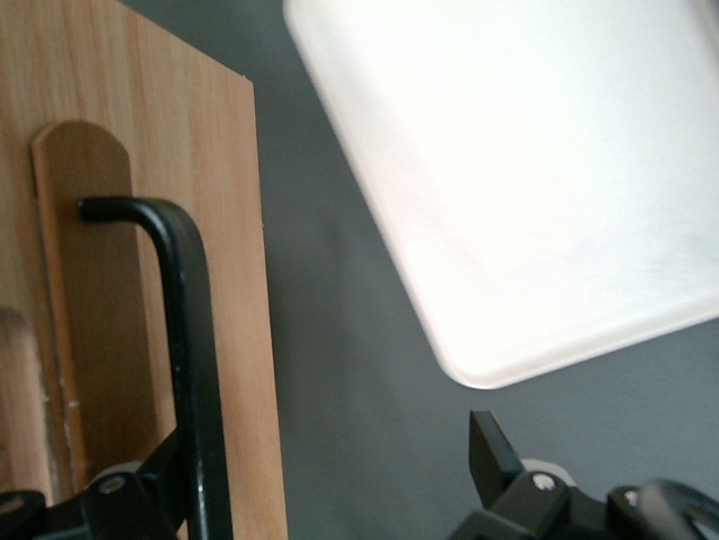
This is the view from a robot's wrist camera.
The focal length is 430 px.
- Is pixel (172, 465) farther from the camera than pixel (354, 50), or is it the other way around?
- Pixel (354, 50).
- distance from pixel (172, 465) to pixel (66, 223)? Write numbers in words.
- Seven centimetres.
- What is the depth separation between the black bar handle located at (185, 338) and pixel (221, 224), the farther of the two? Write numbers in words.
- Eight centimetres.
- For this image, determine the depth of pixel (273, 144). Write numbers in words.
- Forty centimetres.
